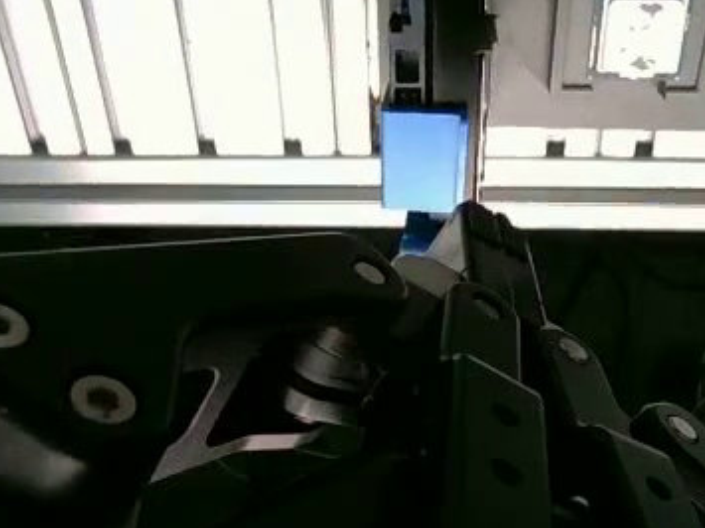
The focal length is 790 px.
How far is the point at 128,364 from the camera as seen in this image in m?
0.080

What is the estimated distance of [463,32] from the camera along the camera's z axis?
7.10 inches

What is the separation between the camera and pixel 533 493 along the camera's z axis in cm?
8.2

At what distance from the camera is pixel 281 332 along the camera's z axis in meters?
0.106

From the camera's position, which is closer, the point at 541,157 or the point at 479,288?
the point at 479,288

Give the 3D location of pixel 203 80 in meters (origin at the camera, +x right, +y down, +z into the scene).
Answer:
(-0.065, -0.080, 0.358)

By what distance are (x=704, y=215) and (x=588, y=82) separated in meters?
0.095

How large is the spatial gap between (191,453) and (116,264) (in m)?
0.026

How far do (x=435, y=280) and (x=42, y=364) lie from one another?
78 millimetres

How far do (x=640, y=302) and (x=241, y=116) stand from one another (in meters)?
1.139

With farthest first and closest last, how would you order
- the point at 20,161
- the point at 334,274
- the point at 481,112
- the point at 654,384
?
the point at 654,384 > the point at 20,161 > the point at 481,112 > the point at 334,274

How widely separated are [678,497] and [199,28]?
0.997 ft

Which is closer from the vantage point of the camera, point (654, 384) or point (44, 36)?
point (44, 36)

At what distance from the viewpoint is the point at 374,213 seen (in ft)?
1.245

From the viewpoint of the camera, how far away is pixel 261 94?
1.174 ft

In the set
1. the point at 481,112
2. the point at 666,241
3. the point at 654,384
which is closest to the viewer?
the point at 481,112

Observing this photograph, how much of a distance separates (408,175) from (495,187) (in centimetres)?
18.3

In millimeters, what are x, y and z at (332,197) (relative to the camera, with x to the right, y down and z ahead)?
(-9, -31, 379)

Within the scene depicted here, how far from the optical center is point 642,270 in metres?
1.319

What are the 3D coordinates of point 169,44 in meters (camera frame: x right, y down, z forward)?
(-0.078, -0.094, 0.351)

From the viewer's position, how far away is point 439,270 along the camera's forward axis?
5.67 inches

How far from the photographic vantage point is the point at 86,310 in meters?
0.084

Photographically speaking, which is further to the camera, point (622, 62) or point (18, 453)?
point (622, 62)
